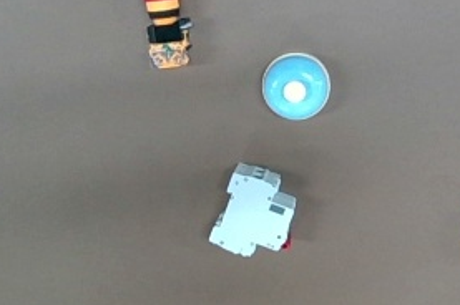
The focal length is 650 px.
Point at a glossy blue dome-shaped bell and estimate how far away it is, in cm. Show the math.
Position in the image: (294, 78)
Edges: (296, 53), (296, 120)
Size in the image = 120 - 53 = 67 px
Real size ≈ 6.0 cm
Distance = focal length × real size / size in the image = 650 × 6.0 / 67 = 58.2 cm
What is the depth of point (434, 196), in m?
0.632
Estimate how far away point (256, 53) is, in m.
0.611
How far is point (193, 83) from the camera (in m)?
0.617
